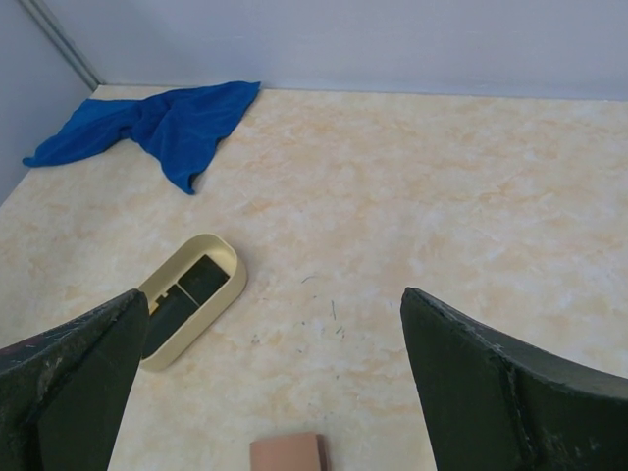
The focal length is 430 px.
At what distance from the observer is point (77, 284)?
2.073 ft

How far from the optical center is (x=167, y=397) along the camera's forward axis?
494 mm

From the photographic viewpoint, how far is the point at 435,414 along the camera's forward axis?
120mm

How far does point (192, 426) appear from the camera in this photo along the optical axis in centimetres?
46.8

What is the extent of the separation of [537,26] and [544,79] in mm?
79

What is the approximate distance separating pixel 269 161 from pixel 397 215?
0.230 m

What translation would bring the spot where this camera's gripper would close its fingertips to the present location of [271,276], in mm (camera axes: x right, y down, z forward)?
(-42, 31, 403)

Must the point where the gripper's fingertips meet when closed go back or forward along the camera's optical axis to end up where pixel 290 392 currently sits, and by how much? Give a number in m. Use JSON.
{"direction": "forward", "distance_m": 0.314}

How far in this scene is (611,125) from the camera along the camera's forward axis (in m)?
0.547

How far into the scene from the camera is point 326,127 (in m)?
0.678

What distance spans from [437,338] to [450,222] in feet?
1.418

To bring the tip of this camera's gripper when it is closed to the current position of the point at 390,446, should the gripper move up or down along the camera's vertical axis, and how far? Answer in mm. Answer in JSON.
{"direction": "down", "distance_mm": 182}

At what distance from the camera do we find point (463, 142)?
1.940 ft

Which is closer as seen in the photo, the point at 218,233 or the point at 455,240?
the point at 455,240

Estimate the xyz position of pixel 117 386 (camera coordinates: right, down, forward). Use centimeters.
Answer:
(-5.6, 4.3, 11.5)

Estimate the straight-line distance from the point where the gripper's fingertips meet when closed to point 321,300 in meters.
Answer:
0.370

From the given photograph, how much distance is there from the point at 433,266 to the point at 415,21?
339 mm

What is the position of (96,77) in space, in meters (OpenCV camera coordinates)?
(-0.513, -0.374, 0.964)

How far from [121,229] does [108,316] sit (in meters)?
0.621

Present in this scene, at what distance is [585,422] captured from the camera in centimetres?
6.3

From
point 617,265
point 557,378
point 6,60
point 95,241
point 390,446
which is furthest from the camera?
point 6,60

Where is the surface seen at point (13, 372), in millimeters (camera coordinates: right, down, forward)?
(-54, 25, 72)

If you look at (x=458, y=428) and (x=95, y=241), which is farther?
(x=95, y=241)

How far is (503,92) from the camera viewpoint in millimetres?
623

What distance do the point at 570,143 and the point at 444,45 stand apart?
0.689 ft

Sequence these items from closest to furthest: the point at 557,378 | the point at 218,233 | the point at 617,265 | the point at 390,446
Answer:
the point at 557,378, the point at 390,446, the point at 617,265, the point at 218,233
